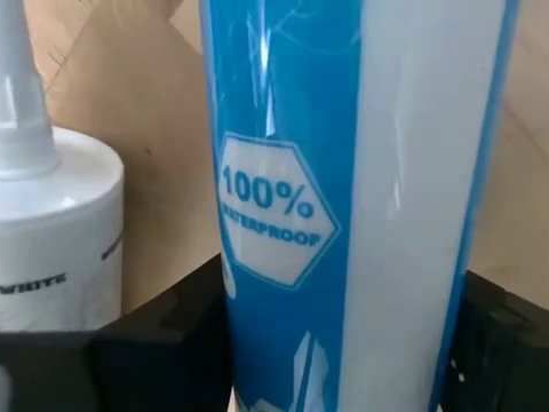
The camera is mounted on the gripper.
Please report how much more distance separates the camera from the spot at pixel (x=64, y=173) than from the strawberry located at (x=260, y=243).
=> I don't see the strawberry anywhere in the frame.
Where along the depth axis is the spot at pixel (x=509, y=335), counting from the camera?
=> About 5.9 centimetres
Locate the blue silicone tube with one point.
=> (x=351, y=196)
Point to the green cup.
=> I can't see the green cup here.
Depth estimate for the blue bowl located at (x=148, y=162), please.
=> I don't see a blue bowl.
